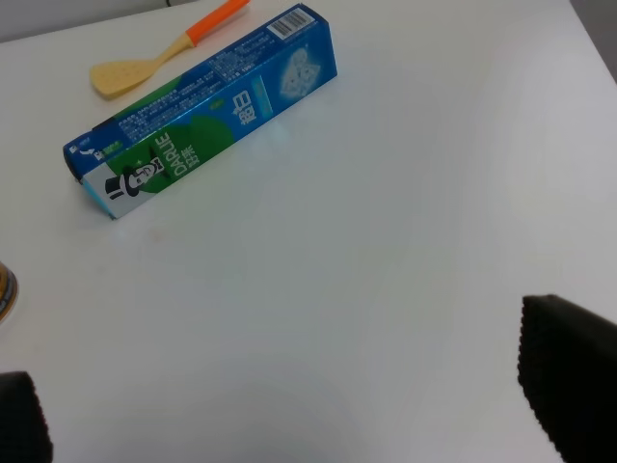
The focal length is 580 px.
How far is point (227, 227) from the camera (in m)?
0.466
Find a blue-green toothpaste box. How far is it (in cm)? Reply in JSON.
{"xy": [145, 149], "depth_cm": 46.0}
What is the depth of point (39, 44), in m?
0.634
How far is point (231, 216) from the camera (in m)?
0.473
